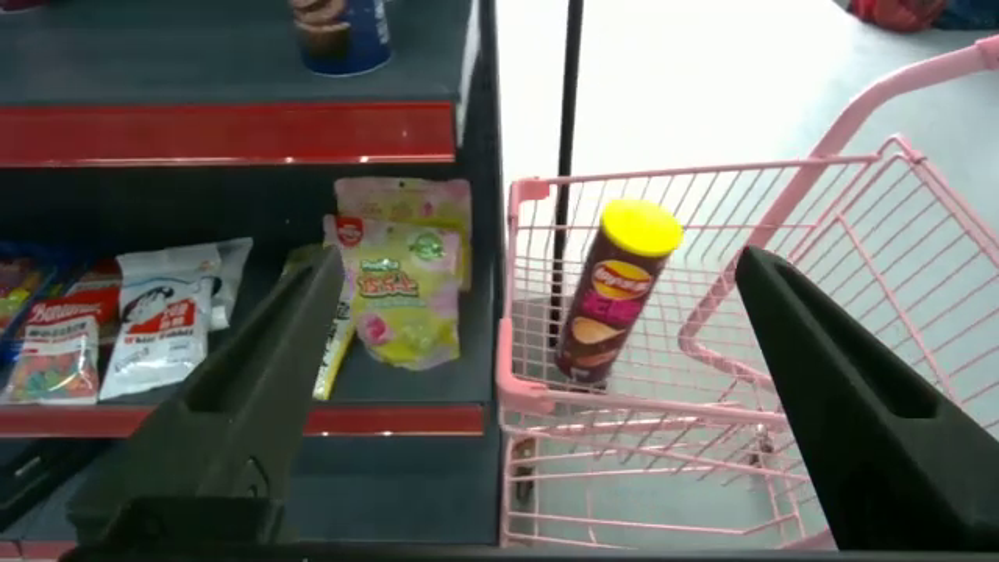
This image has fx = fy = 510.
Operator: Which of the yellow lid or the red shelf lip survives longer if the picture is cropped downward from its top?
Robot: The yellow lid
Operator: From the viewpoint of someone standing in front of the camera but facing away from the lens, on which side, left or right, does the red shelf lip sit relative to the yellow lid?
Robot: Left
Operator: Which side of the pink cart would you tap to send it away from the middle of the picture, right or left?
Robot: Left
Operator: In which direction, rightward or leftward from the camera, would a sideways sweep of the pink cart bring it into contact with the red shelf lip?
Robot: Leftward
